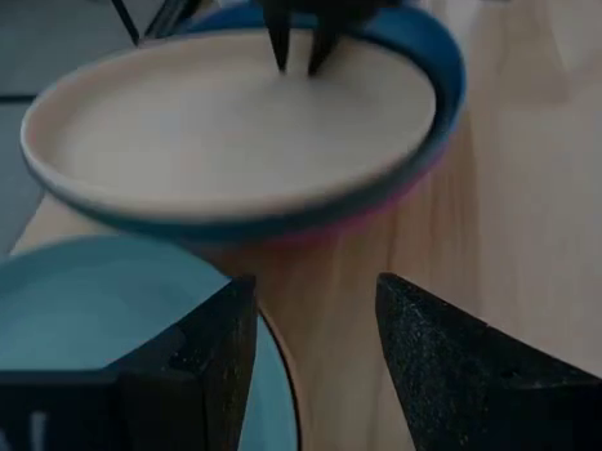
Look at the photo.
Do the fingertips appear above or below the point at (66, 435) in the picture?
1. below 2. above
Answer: 2
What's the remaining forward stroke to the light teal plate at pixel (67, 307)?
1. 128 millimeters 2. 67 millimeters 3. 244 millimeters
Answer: 2
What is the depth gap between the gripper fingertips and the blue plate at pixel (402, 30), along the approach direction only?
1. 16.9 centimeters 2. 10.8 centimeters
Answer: 1
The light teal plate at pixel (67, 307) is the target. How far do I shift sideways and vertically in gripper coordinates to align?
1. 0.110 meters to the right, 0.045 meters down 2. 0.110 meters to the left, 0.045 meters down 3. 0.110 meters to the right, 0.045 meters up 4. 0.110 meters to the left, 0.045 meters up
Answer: 2
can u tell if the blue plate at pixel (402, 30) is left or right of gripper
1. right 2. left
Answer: 1
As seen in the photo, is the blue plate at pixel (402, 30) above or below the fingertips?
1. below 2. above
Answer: 2
